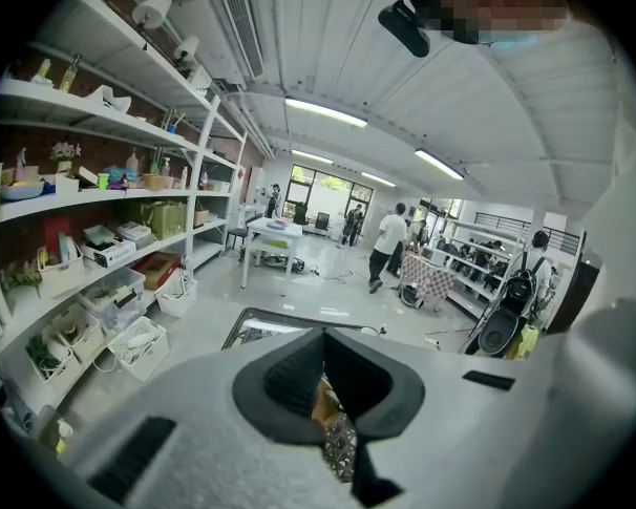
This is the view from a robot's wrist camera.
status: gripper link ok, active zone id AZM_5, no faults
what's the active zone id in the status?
AZM_5
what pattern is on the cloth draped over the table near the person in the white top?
it has a red and white checked pattern.
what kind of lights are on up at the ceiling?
long white tube lights
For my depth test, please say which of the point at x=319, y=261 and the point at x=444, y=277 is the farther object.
point at x=319, y=261
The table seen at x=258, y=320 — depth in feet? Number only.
1.9
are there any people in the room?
yes, a few
